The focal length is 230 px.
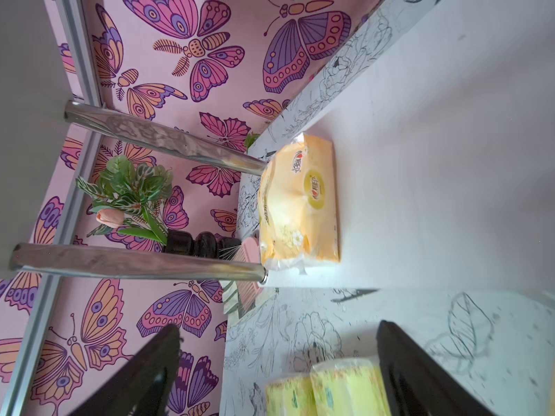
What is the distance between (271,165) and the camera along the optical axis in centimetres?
27.8

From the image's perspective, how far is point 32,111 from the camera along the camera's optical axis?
0.676ft

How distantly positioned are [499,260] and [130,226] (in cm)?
55.4

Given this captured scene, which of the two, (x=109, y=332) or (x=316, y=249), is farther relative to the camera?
(x=109, y=332)

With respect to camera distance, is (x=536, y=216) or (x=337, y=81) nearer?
(x=536, y=216)

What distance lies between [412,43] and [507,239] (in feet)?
0.531

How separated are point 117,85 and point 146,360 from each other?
0.666 m

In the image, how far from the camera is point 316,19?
39.0cm

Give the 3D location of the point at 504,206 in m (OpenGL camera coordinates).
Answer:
(0.125, 0.001, -0.128)

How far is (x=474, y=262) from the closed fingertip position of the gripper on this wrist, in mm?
121

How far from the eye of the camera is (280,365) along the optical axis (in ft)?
1.276

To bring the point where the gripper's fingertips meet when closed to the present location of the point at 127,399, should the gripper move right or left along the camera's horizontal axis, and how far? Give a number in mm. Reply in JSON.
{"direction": "left", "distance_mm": 43}

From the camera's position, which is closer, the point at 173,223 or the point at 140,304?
the point at 140,304

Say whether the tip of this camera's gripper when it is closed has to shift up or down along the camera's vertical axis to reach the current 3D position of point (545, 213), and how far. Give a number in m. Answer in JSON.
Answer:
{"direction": "up", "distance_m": 0.047}

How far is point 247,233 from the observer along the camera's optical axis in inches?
23.93

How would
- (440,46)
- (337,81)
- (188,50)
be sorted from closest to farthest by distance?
(440,46) → (337,81) → (188,50)

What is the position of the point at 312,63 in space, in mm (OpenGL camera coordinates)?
(71, 272, -465)

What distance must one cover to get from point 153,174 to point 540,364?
59.9 centimetres

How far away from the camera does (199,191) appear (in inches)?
28.94

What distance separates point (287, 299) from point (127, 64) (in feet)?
1.837

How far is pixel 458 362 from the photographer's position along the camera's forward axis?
0.187 metres

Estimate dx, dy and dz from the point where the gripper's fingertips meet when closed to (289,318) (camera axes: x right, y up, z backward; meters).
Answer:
(0.018, -0.123, -0.296)

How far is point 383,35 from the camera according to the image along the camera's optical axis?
31.3cm

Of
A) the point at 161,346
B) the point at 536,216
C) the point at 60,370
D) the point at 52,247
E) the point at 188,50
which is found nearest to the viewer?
the point at 161,346

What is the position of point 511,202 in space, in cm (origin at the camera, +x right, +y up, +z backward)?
(12.7, 0.3, -12.5)

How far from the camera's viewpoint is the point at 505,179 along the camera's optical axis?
0.129 metres

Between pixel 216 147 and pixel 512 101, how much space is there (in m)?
0.323
